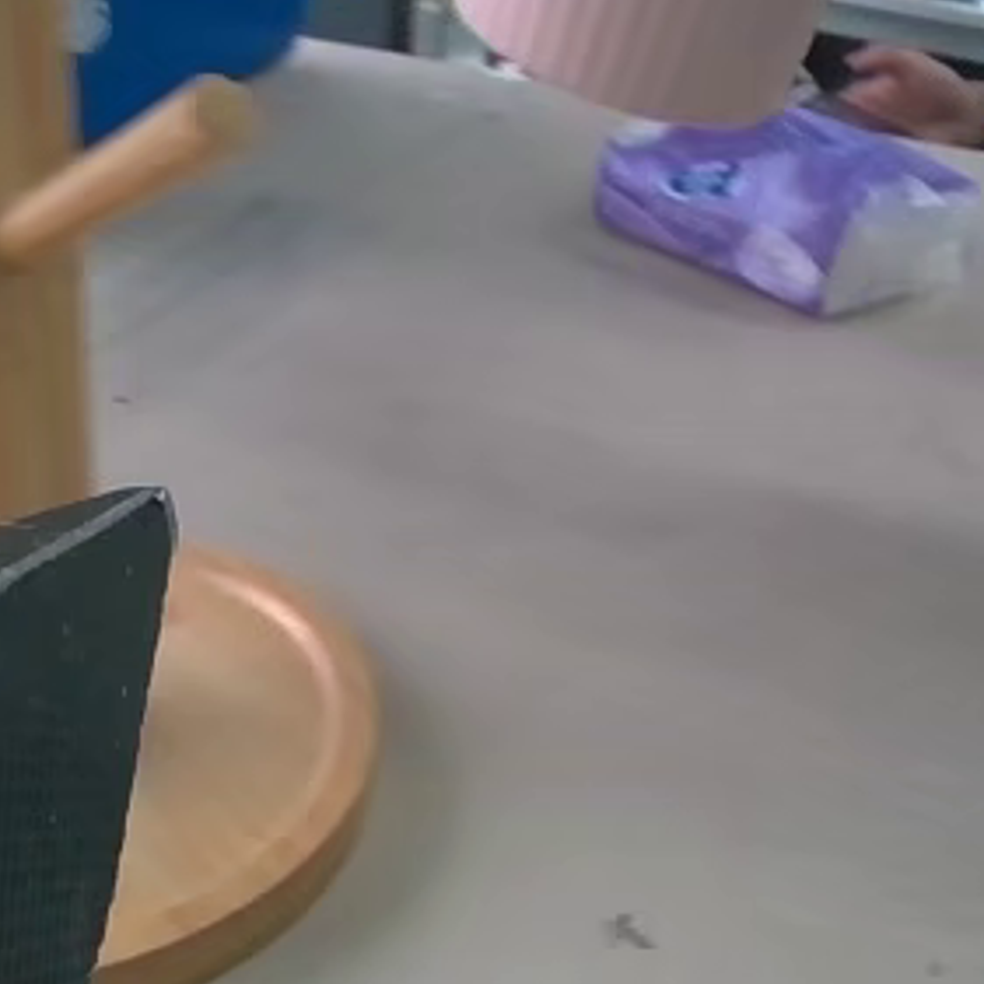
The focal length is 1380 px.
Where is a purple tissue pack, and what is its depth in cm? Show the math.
Pixel: (779, 208)
Edges: (609, 140), (956, 262)
Apparent span = √((956 − 609)² + (262 − 140)²) = 368 px
Physical span ≈ 14.4 cm
Depth = focal length × physical span / apparent span = 1380 × 14.4 / 368 = 54.0 cm
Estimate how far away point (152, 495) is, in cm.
10.0
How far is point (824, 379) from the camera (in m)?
0.442
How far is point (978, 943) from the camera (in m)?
0.239
